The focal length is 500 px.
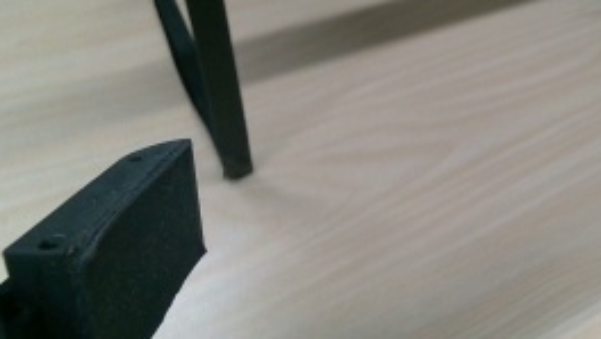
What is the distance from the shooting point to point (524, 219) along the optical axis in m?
0.219

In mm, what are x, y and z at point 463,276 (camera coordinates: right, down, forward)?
(69, 45, 205)

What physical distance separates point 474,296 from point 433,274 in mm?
19

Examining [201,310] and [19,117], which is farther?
[19,117]

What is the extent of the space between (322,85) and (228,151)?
0.079 meters

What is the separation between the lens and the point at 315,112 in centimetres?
27.1

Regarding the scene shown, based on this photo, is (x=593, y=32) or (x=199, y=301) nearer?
(x=199, y=301)

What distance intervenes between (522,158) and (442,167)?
0.141ft

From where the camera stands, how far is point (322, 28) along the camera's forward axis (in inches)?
12.77

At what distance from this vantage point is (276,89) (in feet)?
0.935

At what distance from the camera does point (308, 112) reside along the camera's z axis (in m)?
0.271

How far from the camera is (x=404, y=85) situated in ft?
0.927

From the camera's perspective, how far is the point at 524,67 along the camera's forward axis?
0.947 feet

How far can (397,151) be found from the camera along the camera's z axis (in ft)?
0.818

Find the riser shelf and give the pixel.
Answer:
(210, 37)

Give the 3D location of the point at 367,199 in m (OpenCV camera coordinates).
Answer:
(0.032, 0.014, 0.232)

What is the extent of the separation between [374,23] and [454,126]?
0.106m
